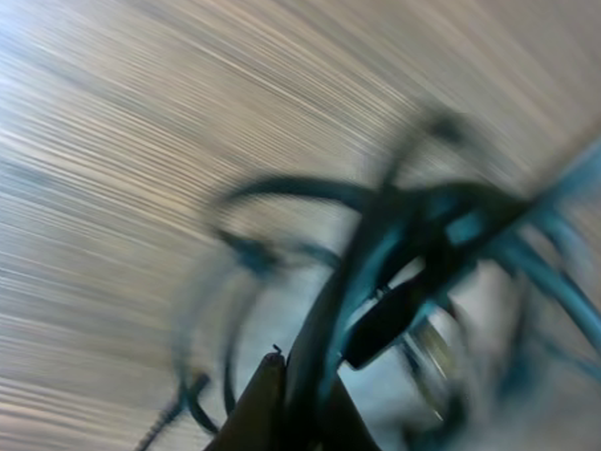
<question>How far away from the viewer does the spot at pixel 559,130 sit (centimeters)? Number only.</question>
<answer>38.9</answer>
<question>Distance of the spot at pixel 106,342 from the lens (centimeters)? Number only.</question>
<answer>26.6</answer>
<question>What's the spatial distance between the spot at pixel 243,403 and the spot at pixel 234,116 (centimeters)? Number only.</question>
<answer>22.3</answer>
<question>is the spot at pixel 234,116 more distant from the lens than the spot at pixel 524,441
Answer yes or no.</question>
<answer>no</answer>
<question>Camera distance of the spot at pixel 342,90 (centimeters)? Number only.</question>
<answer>29.4</answer>
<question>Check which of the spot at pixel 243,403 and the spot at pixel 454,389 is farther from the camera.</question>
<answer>spot at pixel 454,389</answer>
